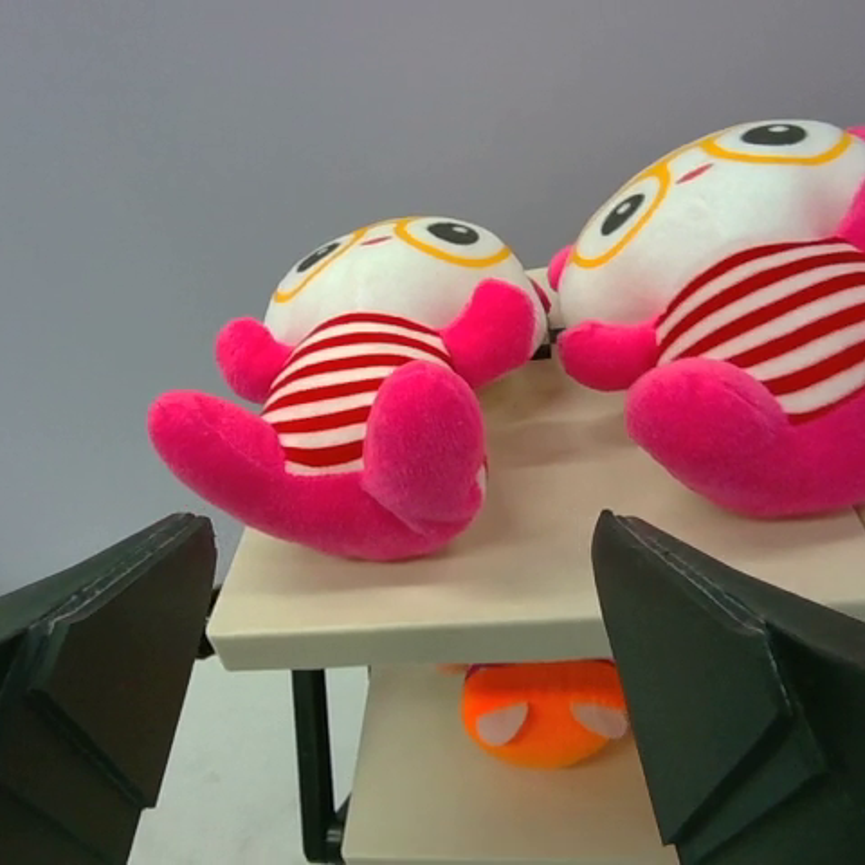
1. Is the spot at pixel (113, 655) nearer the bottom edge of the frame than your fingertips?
yes
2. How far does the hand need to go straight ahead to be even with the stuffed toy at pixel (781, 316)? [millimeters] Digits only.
91
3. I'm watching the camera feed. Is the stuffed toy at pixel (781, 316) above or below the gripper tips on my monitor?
above
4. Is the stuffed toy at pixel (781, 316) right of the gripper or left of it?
right
